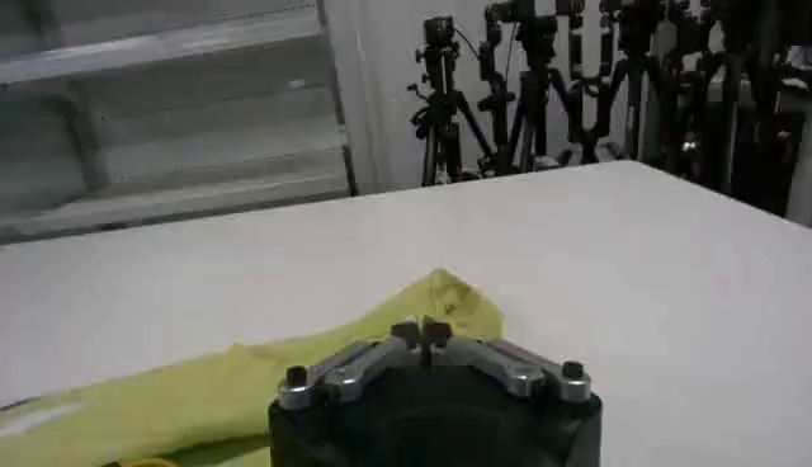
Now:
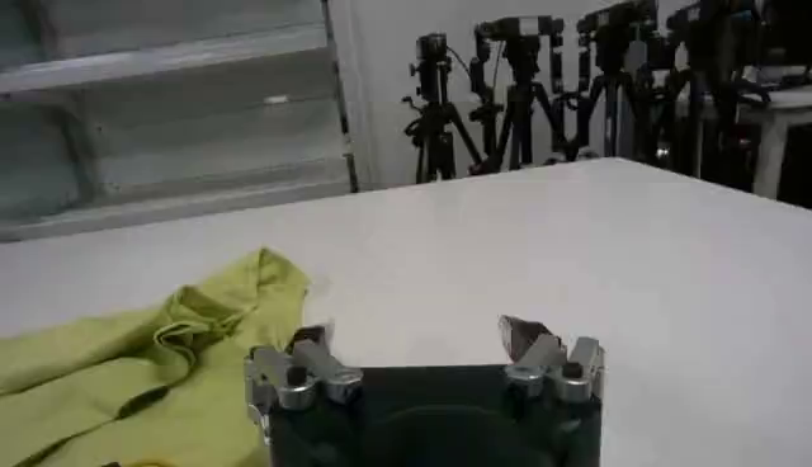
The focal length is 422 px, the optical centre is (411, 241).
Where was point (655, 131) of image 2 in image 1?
[683, 121]
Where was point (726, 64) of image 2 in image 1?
[767, 44]
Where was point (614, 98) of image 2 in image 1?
[638, 85]
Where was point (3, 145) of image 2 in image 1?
[2, 138]
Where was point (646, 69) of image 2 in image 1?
[675, 54]
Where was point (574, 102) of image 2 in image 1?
[594, 88]
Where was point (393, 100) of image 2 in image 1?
[399, 87]
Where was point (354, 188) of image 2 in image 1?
[352, 185]
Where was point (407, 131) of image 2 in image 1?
[414, 120]
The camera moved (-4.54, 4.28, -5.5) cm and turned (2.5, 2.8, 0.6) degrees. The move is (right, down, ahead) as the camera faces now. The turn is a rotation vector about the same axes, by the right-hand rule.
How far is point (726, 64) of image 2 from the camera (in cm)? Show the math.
Match in image 1: (767, 44)
Lens distortion: small
Without the rotation = (767, 44) rotated by (-2.5, -2.8, -0.6) degrees = (725, 70)
Parallax in y = 70 − 64 = 6 px, too small to triangulate
Estimated depth ≈ 115.5 cm
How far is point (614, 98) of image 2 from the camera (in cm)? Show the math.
Match in image 1: (638, 85)
Lens distortion: small
Without the rotation = (638, 85) rotated by (-2.5, -2.8, -0.6) degrees = (607, 107)
Parallax in y = 107 − 98 = 9 px, too small to triangulate
Estimated depth ≈ 120.9 cm
